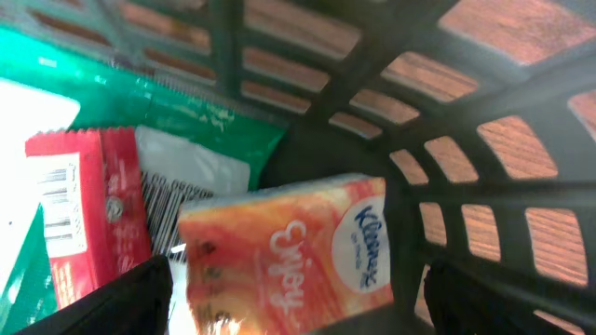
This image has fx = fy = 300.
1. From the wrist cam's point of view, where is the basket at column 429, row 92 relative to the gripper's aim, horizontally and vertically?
3 cm right, 6 cm up
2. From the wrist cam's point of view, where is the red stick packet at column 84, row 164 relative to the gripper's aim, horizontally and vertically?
7 cm left, 3 cm up
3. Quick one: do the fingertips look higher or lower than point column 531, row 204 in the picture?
Lower
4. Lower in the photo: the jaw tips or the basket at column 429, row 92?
The jaw tips
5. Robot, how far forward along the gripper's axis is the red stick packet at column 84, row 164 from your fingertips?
Around 2 cm
